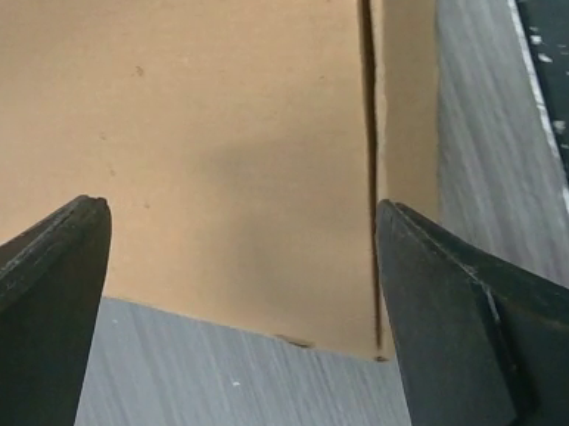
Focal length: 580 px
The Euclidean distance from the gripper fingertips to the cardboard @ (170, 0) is 8.1 centimetres.
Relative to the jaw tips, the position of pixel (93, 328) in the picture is lower.
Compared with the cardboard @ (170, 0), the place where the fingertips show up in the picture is lower.
